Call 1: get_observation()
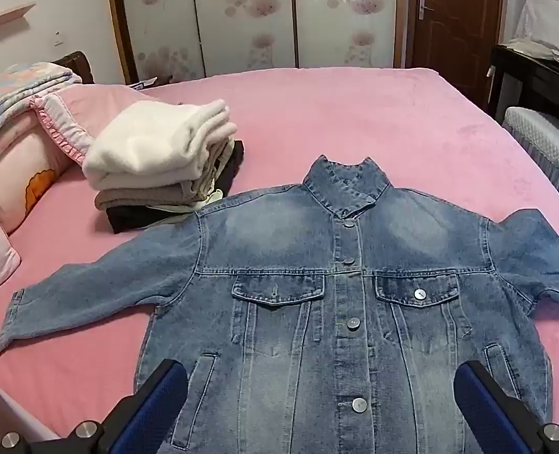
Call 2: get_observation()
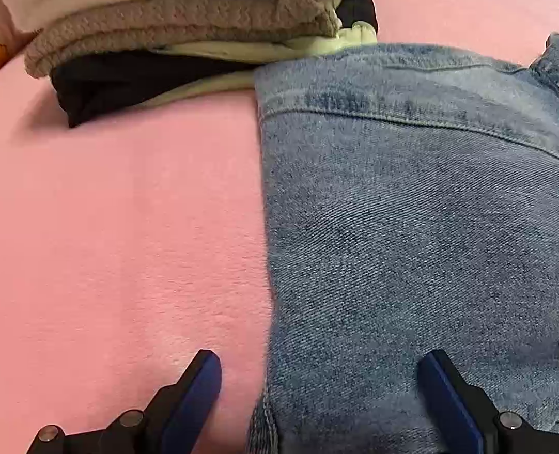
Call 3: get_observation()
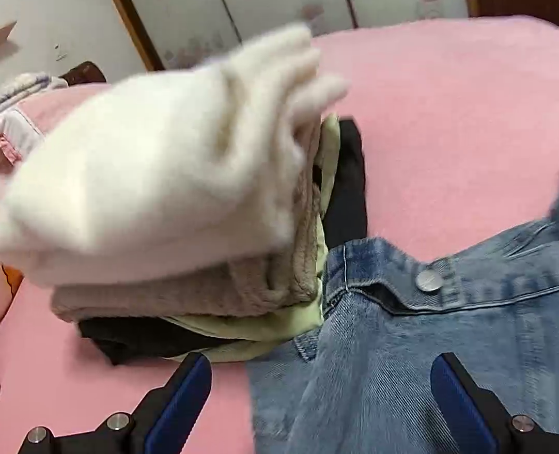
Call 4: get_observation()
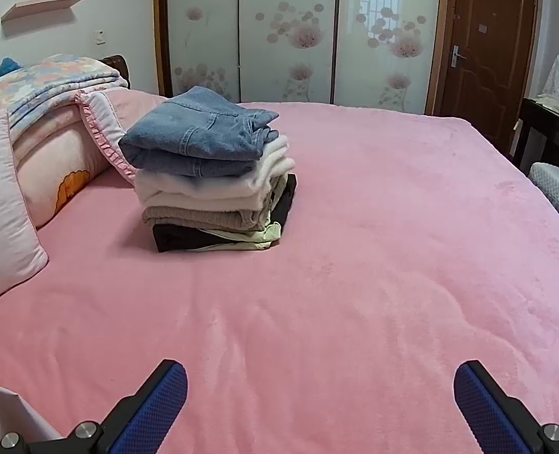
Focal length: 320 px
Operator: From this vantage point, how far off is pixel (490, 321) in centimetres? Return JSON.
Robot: {"estimate_cm": 40.7}
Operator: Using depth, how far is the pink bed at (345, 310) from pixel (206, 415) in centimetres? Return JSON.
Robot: {"estimate_cm": 24.9}
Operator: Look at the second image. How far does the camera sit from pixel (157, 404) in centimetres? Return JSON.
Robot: {"estimate_cm": 7.4}
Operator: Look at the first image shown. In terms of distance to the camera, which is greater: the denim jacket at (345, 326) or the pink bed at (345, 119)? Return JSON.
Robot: {"estimate": "pink bed"}
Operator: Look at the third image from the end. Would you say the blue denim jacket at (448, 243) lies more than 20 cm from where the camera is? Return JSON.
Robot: {"estimate": false}
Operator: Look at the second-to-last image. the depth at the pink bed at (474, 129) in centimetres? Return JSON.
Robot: {"estimate_cm": 31.4}
